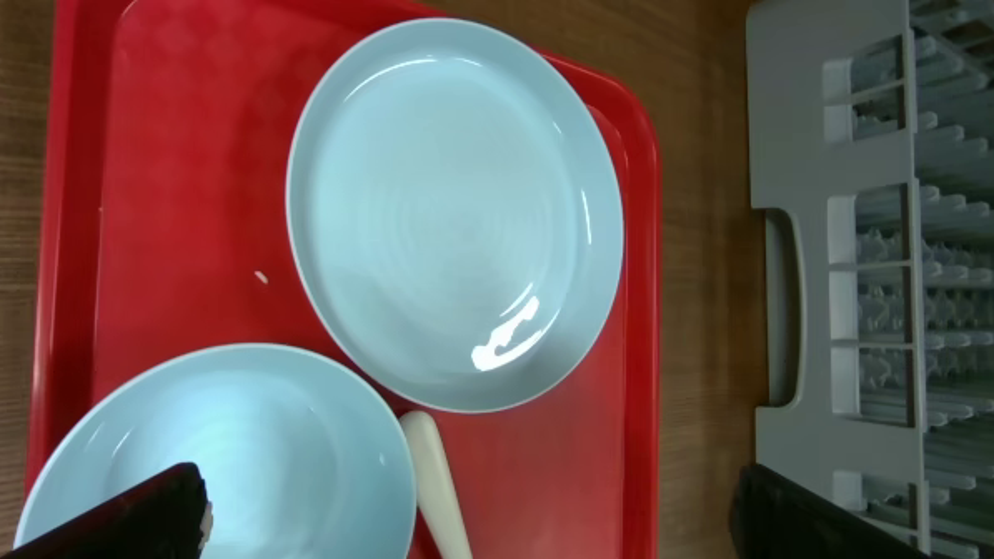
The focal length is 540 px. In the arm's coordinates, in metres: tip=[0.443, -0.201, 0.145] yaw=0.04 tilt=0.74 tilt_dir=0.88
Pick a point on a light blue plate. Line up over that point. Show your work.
Light blue plate: pixel (257, 410)
Where the gripper would land: (281, 403)
Error right in the image ≈ -0.009 m
Error up in the image ≈ -0.003 m
Image right, in the arm's axes = (cos(yaw), sin(yaw)) = (cos(0.04), sin(0.04)) = (0.999, 0.040)
Image up, in the arm's axes = (-sin(yaw), cos(yaw)) = (-0.040, 0.999)
Move = error right × image right + error up × image up = -0.009 × (0.999, 0.040) + (-0.003) × (-0.040, 0.999) = (-0.009, -0.003) m
New position = tip + move = (0.443, -0.201) + (-0.009, -0.003) = (0.434, -0.204) m
Distance to move = √((-0.009)² + (-0.003)²) = 0.009 m
Lined up to begin with (within 0.02 m)? 0.009 < 0.02, so yes
